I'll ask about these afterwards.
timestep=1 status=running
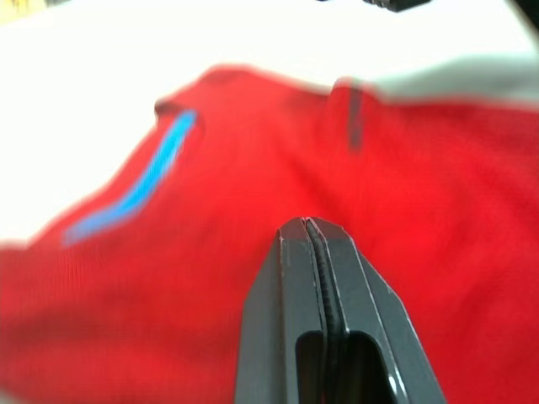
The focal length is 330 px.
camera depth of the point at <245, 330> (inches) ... 2
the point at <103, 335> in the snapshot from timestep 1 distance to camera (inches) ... 3
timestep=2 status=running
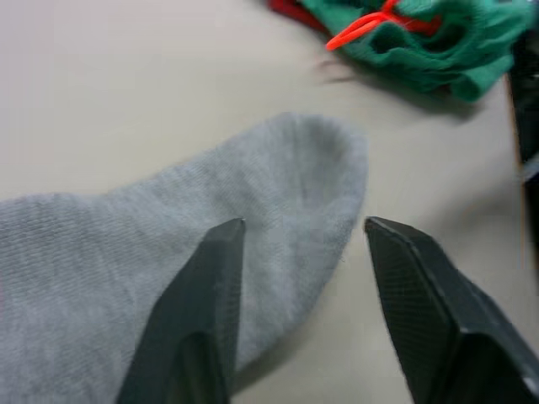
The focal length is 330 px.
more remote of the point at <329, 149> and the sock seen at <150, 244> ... point at <329, 149>
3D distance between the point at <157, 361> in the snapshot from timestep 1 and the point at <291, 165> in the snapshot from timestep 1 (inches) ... 3
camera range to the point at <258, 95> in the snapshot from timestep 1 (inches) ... 8
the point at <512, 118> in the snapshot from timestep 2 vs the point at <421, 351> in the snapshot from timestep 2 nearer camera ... point at <421, 351> in the snapshot from timestep 2
